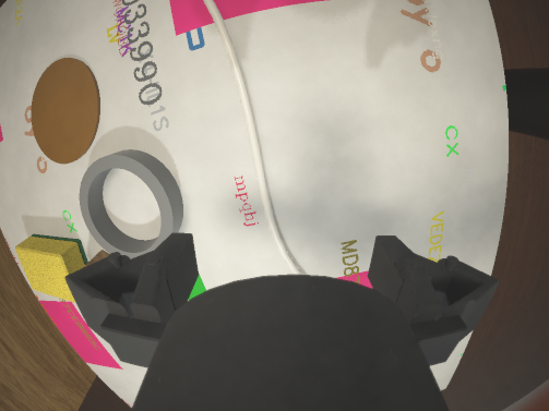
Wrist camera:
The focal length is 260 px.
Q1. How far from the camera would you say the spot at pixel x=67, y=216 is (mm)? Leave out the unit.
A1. 220

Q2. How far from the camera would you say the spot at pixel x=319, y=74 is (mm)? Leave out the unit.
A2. 172

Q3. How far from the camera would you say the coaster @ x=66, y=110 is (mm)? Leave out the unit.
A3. 177

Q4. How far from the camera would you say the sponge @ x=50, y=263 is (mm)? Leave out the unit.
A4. 199

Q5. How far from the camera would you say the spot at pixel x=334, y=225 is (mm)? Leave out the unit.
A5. 215

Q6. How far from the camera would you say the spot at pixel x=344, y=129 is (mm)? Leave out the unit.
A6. 186

